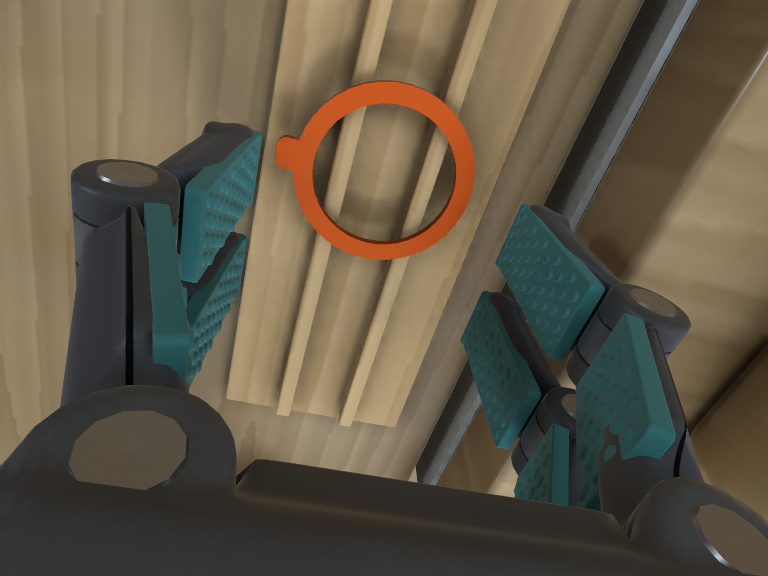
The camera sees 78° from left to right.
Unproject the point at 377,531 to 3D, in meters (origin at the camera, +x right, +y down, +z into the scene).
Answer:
(0.000, 0.018, 0.036)

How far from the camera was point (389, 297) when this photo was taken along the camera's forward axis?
17.8 cm

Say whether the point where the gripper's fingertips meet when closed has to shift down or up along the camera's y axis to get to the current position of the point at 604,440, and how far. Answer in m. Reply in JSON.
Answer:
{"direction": "down", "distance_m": 0.027}

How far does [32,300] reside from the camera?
0.630 ft

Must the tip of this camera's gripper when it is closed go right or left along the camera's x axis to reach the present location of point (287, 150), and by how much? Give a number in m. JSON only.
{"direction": "left", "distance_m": 0.027}

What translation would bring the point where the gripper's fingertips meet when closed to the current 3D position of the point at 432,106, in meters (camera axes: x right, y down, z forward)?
(0.017, -0.049, 0.012)

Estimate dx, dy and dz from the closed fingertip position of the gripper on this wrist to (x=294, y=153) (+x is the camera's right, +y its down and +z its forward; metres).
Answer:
(-0.025, -0.037, 0.018)

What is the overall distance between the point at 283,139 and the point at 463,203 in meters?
0.061

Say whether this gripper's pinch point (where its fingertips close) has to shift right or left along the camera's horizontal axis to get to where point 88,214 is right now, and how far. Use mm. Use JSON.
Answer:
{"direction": "left", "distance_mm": 43}

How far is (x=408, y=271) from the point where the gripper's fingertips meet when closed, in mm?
56

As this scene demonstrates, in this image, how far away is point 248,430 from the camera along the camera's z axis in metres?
0.235

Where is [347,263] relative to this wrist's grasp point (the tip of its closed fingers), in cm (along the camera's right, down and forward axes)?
(-1.1, -0.5, 5.1)

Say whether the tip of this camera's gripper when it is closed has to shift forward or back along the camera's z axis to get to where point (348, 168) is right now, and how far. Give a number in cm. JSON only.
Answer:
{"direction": "forward", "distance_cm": 2.4}

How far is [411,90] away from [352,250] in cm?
5.5

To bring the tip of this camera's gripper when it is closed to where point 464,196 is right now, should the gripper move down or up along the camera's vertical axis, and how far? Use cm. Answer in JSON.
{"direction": "up", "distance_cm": 2.6}

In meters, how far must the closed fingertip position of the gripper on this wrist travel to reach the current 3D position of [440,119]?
0.052

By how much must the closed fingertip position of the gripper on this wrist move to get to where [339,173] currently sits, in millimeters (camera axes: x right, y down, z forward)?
(-12, -32, 24)

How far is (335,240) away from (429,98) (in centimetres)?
5.5

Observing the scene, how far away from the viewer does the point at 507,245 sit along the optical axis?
0.452ft

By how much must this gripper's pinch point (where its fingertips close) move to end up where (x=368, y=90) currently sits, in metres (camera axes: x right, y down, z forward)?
(-0.002, -0.053, 0.009)
